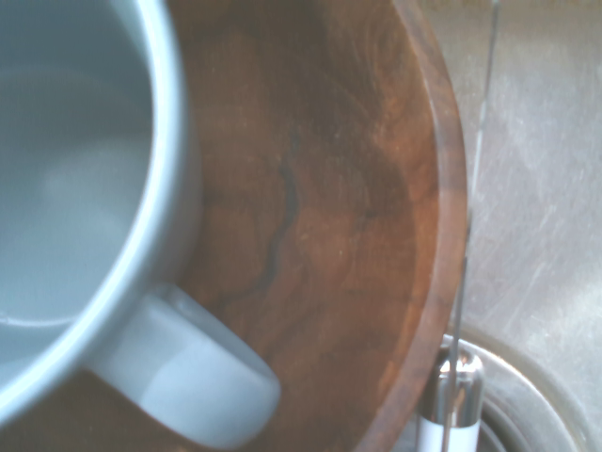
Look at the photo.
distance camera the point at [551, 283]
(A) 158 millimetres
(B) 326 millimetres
A
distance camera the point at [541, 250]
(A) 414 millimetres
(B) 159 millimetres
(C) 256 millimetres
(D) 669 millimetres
B
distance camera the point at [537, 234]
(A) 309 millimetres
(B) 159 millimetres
B
